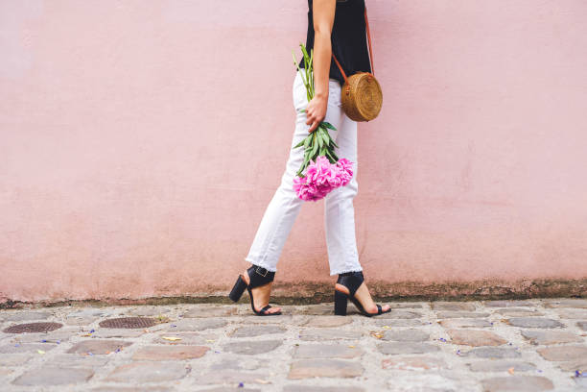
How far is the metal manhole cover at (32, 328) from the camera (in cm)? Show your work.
Endpoints: (5, 328), (62, 326)
Physical size ≈ 28.0 cm
Apparent size = √((62 - 5)² + (328 - 326)²) = 57 px
Focal length ≈ 550 px
Distance = focal length × physical size / apparent size = 550 × 28.0 / 57 = 270.2 cm
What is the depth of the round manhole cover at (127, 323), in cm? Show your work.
Endpoints: (99, 322), (156, 322)
Physical size ≈ 28.2 cm
Apparent size = 156 - 99 = 57 px
Distance = focal length × physical size / apparent size = 550 × 28.2 / 57 = 272.1 cm
